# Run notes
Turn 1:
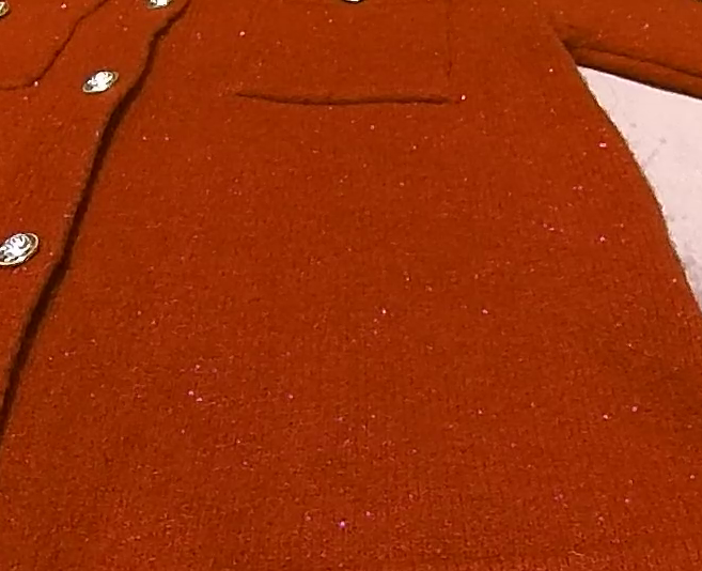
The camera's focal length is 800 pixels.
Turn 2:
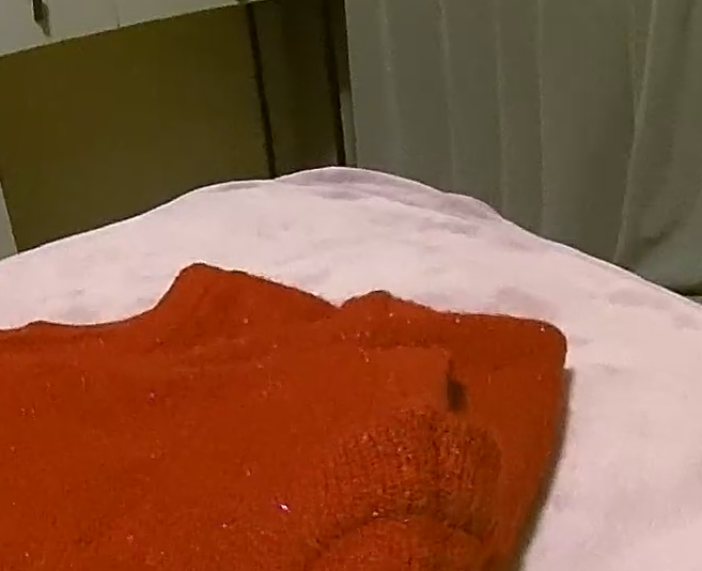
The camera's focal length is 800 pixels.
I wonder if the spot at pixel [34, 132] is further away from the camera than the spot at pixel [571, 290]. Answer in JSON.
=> {"answer": true}
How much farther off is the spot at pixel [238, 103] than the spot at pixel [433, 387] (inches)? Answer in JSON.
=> {"answer_in": 67.2}
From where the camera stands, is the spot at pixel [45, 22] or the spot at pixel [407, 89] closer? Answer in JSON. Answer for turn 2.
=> {"answer": "spot at pixel [45, 22]"}
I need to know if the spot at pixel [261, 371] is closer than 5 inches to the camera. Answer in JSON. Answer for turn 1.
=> {"answer": false}
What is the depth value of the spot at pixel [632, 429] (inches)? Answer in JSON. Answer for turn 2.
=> {"answer_in": 11.0}
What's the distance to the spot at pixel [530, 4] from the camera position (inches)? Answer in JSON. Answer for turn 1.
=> {"answer_in": 16.5}
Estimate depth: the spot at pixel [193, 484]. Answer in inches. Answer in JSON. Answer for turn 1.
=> {"answer_in": 8.0}
